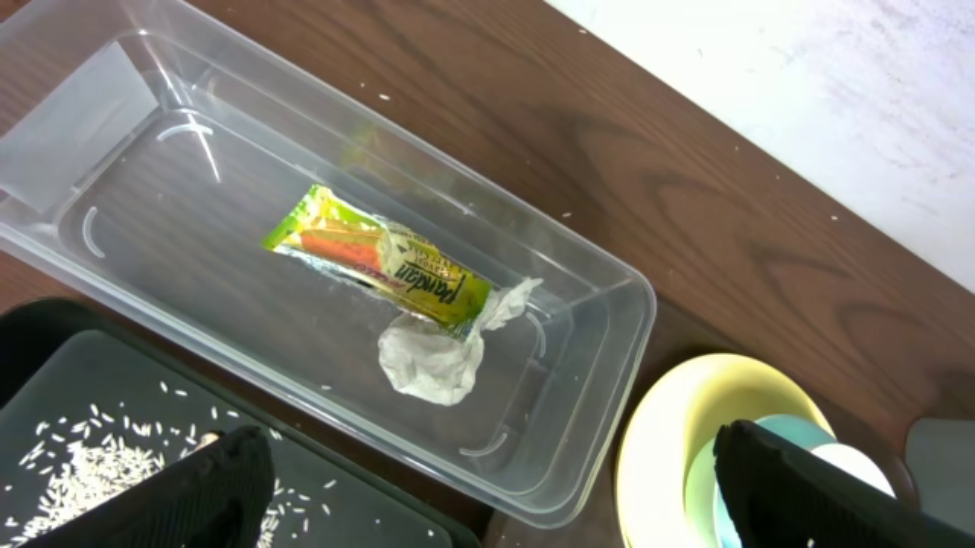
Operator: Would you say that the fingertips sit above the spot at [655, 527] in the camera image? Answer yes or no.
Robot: Yes
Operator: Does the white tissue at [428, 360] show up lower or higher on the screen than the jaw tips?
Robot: Higher
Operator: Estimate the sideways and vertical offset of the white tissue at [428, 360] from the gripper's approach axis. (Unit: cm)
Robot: Left: 3.6 cm / down: 9.9 cm
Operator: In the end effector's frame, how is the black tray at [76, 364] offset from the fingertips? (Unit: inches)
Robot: Left: 8.9 in / down: 3.5 in / forward: 5.8 in
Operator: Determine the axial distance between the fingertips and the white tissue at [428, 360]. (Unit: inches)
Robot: 6.5 in
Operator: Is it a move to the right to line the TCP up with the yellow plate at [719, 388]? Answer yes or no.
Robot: Yes
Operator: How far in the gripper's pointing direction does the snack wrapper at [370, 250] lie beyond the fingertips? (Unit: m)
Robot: 0.206 m
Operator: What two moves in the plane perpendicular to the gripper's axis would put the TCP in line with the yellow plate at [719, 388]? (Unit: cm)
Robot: Right: 16.5 cm / down: 15.8 cm
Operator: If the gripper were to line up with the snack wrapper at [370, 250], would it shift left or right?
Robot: Left
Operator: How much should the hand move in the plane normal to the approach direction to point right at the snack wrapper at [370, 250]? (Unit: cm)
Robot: Left: 7.2 cm / down: 4.7 cm
